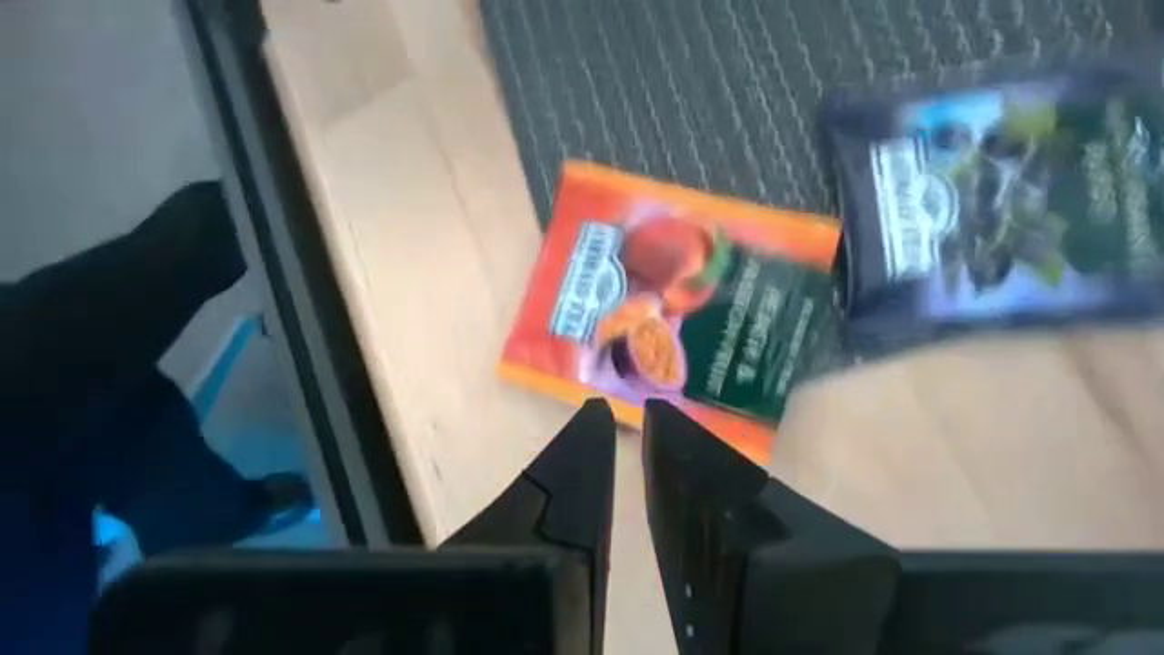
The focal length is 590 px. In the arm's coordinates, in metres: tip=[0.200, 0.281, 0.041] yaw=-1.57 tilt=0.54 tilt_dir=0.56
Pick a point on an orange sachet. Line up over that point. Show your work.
Orange sachet: at (673, 310)
Spot straight below the gripper: (675, 414)
Offset right in the picture ≈ 0.000 m
Offset up in the picture ≈ 0.028 m
Picture right, in the arm's axes = (cos(yaw), sin(yaw)) = (cos(-1.57), sin(-1.57)) = (0.001, -1.000)
Picture up, in the arm's axes = (-sin(yaw), cos(yaw)) = (1.000, 0.001)
Move = offset right × picture right + offset up × picture up = 0.000 × (0.001, -1.000) + 0.028 × (1.000, 0.001) = (0.028, 0.000) m
Goal = tip + move = (0.200, 0.281) + (0.028, 0.000) = (0.228, 0.281) m
Distance to move = √(0.028² + 0.000²) = 0.028 m
Already lined up (within 0.02 m)? 0.028 ≥ 0.02, so no
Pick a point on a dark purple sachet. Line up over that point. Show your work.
Dark purple sachet: at (992, 191)
Spot straight below the gripper: (675, 414)
Offset right in the picture ≈ 0.076 m
Offset up in the picture ≈ 0.055 m
Picture right, in the arm's axes = (cos(yaw), sin(yaw)) = (cos(-1.57), sin(-1.57)) = (0.001, -1.000)
Picture up, in the arm's axes = (-sin(yaw), cos(yaw)) = (1.000, 0.001)
Move = offset right × picture right + offset up × picture up = 0.076 × (0.001, -1.000) + 0.055 × (1.000, 0.001) = (0.055, -0.076) m
Goal = tip + move = (0.200, 0.281) + (0.055, -0.076) = (0.255, 0.205) m
Distance to move = √(0.055² + (-0.076)²) = 0.094 m
Already lined up (within 0.02 m)? 0.094 ≥ 0.02, so no
